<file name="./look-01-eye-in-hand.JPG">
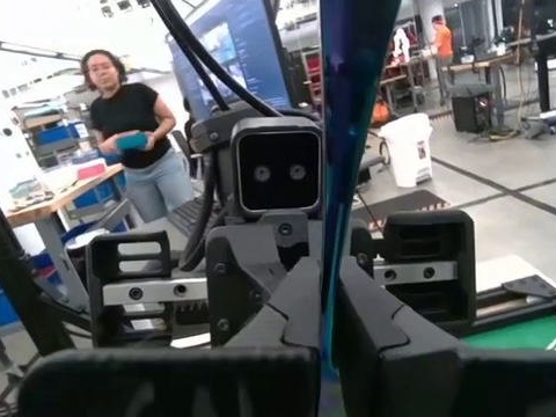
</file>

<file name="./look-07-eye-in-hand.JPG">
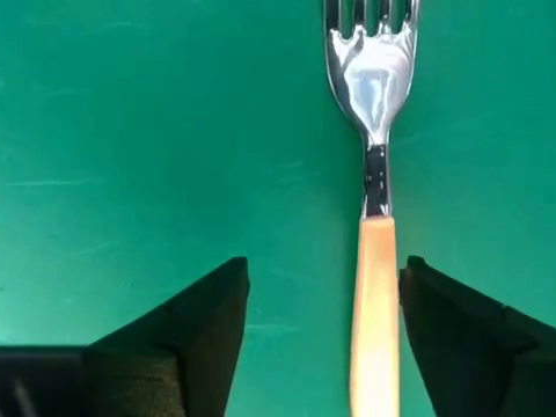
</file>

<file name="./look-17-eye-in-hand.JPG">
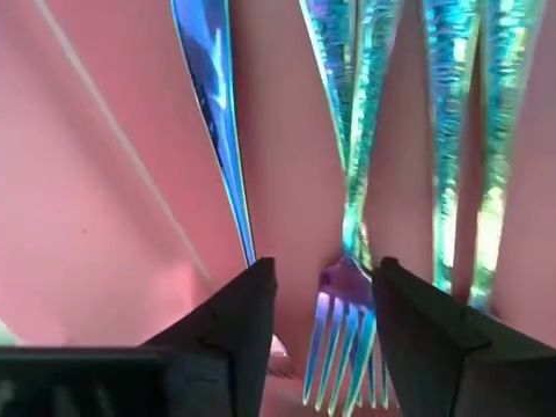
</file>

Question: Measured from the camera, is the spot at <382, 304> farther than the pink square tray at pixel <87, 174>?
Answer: No

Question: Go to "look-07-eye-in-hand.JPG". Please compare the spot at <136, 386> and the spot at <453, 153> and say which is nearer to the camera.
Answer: spot at <136, 386>

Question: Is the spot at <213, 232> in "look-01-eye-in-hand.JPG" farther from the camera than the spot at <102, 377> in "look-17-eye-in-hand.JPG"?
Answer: Yes

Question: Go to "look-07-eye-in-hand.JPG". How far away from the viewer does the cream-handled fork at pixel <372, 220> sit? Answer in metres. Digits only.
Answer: 0.11

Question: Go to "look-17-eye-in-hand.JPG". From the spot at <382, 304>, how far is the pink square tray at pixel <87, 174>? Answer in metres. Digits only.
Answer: 0.12

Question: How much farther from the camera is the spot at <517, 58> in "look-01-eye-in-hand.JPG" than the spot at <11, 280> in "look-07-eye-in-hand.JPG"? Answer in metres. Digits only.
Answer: 4.31

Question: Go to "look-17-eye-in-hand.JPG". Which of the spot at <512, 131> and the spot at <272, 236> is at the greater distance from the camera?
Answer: spot at <272, 236>

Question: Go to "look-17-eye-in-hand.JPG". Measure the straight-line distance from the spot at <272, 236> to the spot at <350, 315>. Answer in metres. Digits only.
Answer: 0.05

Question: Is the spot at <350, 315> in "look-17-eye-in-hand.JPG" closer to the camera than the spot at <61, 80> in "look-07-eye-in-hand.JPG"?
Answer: No

